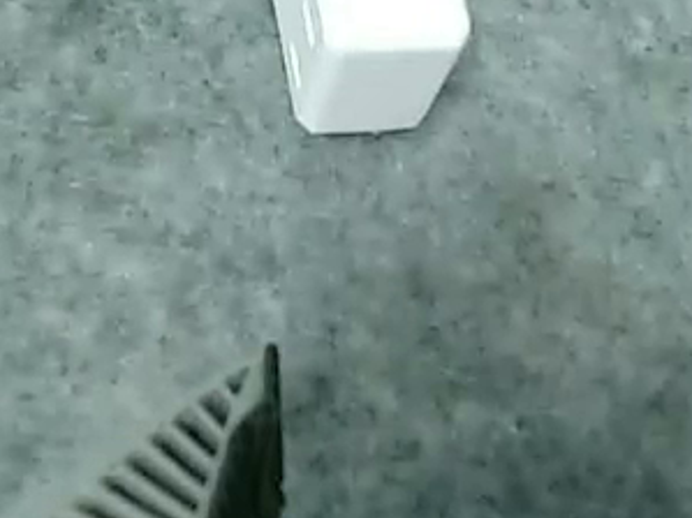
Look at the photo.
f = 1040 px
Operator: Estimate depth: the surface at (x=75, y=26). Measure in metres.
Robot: 0.156 m
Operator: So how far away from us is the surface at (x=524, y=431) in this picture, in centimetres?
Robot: 16.4 cm
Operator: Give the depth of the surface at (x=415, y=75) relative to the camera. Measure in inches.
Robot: 5.8 in
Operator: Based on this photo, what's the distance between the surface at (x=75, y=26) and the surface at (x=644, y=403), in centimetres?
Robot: 10.8 cm
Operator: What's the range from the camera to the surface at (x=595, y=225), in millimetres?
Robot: 176 mm
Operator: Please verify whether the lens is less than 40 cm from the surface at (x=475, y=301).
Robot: Yes
